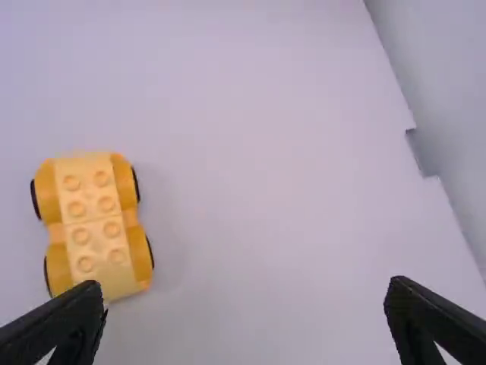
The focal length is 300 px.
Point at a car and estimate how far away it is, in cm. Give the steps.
Position in the image: (85, 194)
Edges: (80, 154), (104, 298)
Size in pixels = √((104 - 80)² + (298 - 154)²) = 146 px
Physical size ≈ 8.8 cm
Depth = focal length · physical size / size in pixels = 300 · 8.8 / 146 = 18.1 cm
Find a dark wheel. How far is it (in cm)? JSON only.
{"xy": [33, 185], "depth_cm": 17.6}
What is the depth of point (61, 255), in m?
0.17
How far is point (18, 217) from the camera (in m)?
0.19
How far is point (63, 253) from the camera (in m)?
0.17
